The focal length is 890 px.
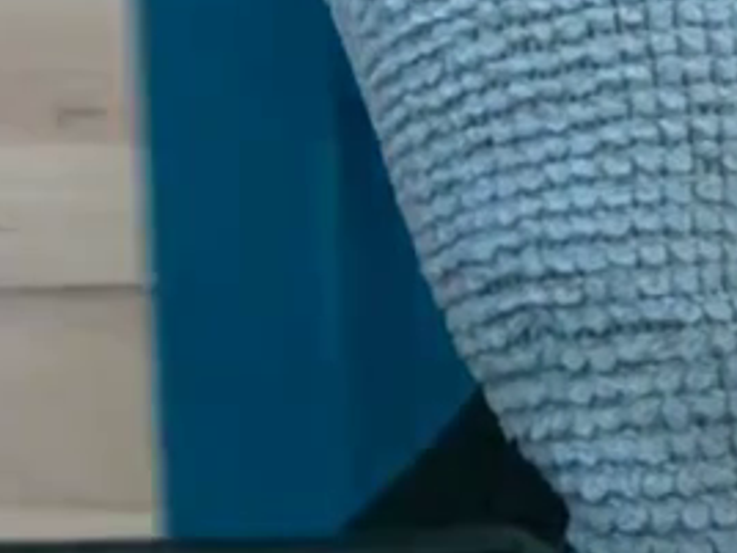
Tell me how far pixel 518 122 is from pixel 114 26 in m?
0.18

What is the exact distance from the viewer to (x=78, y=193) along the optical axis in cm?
23.5

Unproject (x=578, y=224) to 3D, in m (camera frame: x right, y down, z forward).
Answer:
(0.016, -0.004, 0.066)

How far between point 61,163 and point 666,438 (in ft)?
0.66

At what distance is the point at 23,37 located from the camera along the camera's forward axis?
0.23m

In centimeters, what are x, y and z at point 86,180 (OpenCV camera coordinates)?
(-6.7, -2.4, 23.4)

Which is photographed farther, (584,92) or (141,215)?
(141,215)

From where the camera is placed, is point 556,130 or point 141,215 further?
point 141,215

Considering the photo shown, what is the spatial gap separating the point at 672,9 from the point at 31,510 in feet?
0.77

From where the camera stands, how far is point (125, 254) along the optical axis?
235 mm

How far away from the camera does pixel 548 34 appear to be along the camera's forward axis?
6.7 centimetres

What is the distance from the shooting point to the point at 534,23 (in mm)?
68

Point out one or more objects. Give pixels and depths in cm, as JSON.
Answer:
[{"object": "rolled grey towel", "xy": [614, 114], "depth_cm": 6.6}]

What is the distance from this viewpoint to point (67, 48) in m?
0.23

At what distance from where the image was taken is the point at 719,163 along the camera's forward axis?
0.07 metres

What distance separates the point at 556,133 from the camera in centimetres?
6.8
